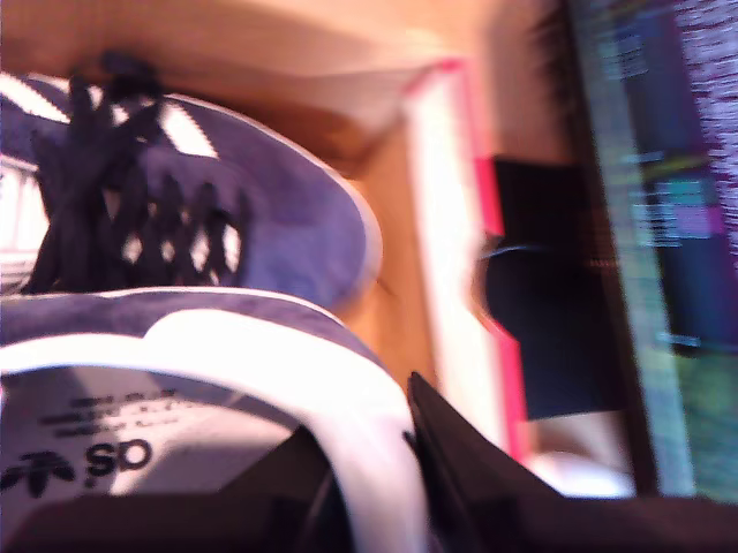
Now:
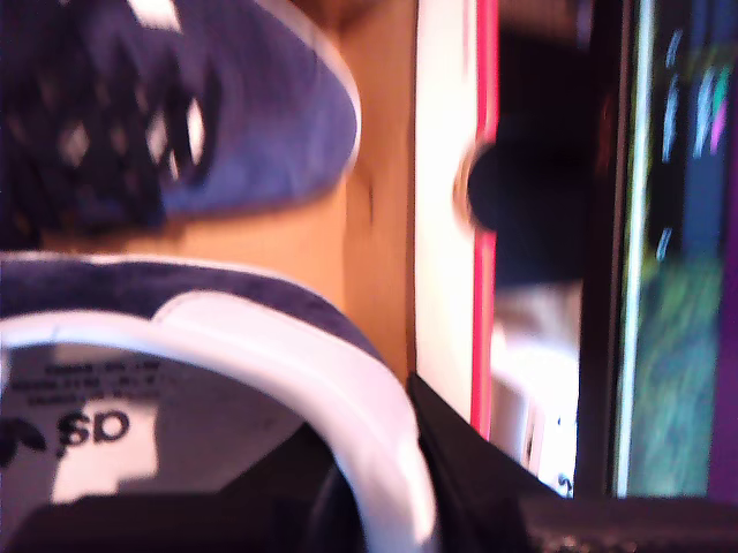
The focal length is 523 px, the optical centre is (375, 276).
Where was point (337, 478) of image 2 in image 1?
on the gripper
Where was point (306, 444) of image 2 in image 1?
on the gripper
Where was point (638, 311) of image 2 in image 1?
[687, 436]
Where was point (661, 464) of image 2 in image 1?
out of view
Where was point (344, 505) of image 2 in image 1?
on the gripper
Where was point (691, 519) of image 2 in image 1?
on the gripper
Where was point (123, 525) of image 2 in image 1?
on the gripper
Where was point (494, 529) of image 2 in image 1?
on the gripper
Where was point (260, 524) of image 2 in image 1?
on the gripper
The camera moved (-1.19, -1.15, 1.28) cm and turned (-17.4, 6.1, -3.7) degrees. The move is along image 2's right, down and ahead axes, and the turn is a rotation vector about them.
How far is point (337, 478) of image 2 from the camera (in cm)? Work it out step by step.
In image 1: it moves with the camera, so can't triangulate
Depth by eye ~ 8.9 cm
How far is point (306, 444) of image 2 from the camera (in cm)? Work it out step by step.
In image 1: it moves with the camera, so can't triangulate
Depth by eye ~ 9.3 cm
